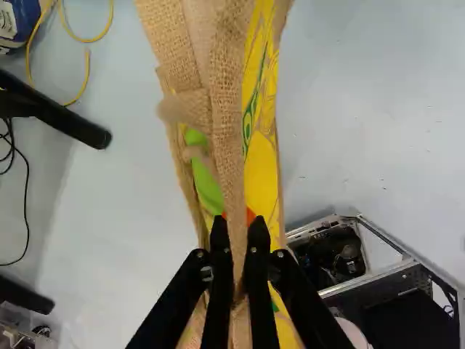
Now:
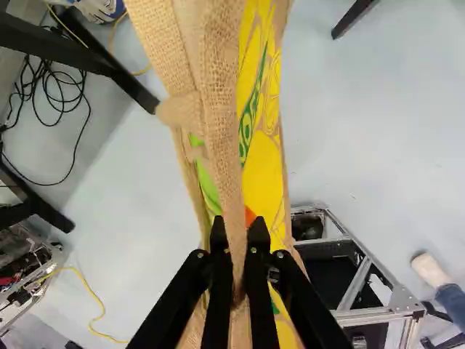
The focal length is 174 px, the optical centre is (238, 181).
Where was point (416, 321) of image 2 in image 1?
out of view
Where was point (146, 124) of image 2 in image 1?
[97, 163]
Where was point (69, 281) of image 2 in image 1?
out of view
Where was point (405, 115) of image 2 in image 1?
[422, 70]
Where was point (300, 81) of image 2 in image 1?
[280, 59]
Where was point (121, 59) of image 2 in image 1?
[46, 91]
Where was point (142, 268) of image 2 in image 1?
hidden
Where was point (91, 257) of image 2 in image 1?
[85, 333]
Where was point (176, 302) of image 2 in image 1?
on the gripper
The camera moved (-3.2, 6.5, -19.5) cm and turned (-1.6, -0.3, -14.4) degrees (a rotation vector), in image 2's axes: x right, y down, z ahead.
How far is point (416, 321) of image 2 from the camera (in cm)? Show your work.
Same point in image 1: out of view, so can't triangulate
Depth by eye ≈ 33.3 cm
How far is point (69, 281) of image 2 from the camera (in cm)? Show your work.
Same point in image 1: out of view, so can't triangulate
Depth by eye ≈ 114.1 cm
